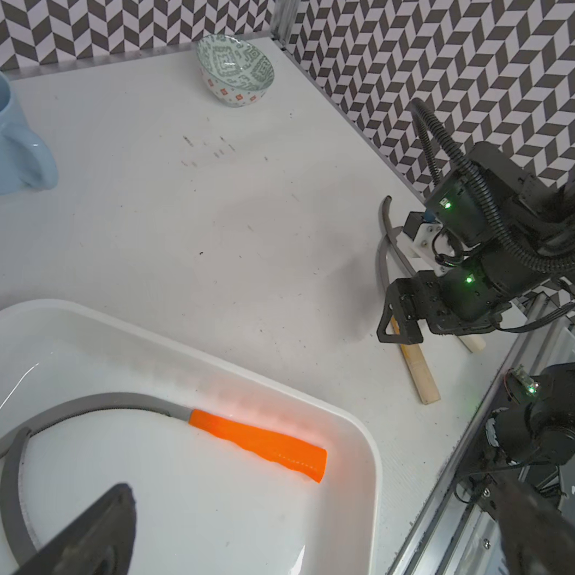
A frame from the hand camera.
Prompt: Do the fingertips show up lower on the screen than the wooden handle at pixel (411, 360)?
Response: Yes.

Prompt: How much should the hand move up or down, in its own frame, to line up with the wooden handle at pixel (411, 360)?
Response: 217 mm down.

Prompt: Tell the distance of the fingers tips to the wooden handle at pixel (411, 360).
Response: Approximately 420 mm.

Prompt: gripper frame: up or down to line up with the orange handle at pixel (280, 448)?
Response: Down.

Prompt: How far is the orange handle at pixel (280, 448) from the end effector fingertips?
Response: roughly 300 mm

